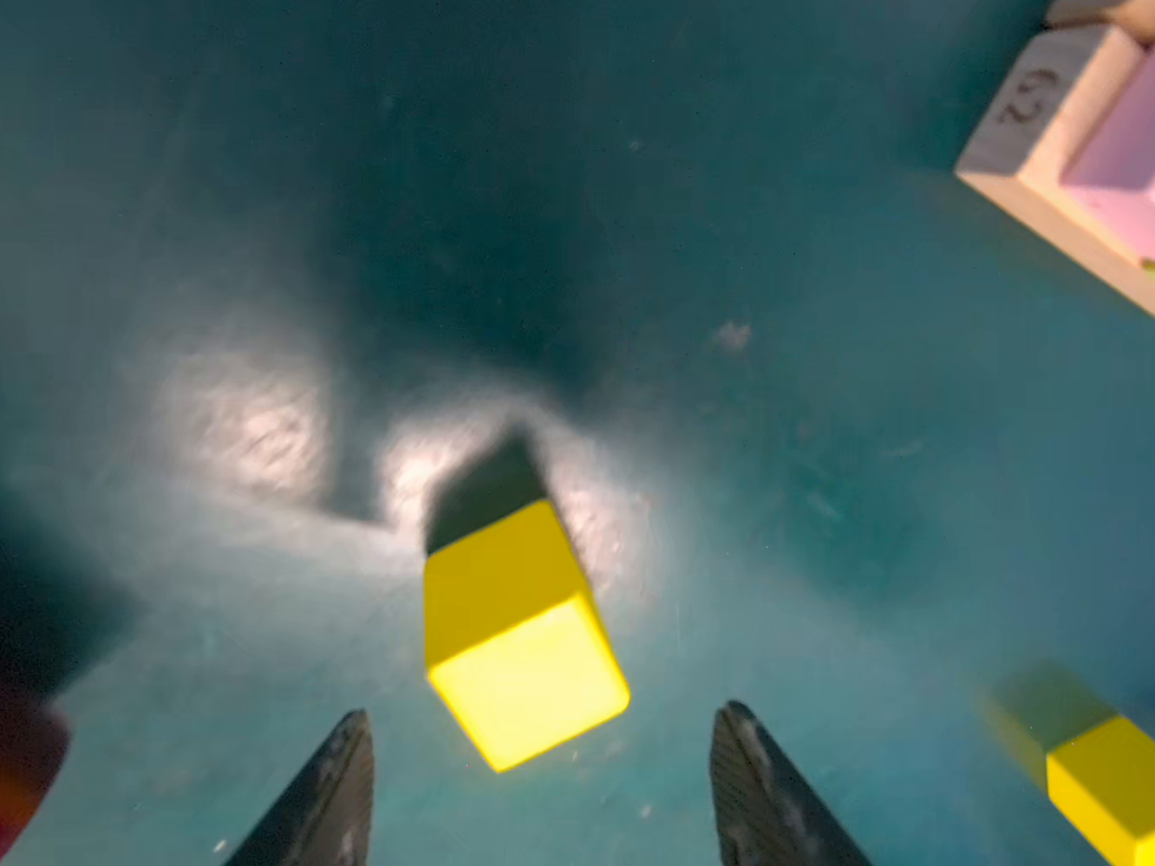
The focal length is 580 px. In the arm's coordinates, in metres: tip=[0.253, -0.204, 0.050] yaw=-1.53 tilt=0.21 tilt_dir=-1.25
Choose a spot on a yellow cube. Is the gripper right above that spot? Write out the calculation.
Yellow cube: pixel (521, 665)
Spot straight below the gripper: (521, 676)
Error right in the picture ≈ 0.000 m
Error up in the picture ≈ 0.003 m
Picture right, in the arm's axes = (cos(yaw), sin(yaw)) = (cos(-1.53), sin(-1.53)) = (0.041, -0.999)
Picture up, in the arm's axes = (-sin(yaw), cos(yaw)) = (0.999, 0.041)
Move = error right × picture right + error up × picture up = 0.000 × (0.041, -0.999) + 0.003 × (0.999, 0.041) = (0.003, 0.000) m
Goal = tip + move = (0.253, -0.204) + (0.003, 0.000) = (0.256, -0.204) m
Distance to move = √(0.003² + 0.000²) = 0.003 m
Lined up (within 0.02 m)? 0.003 < 0.02, so yes
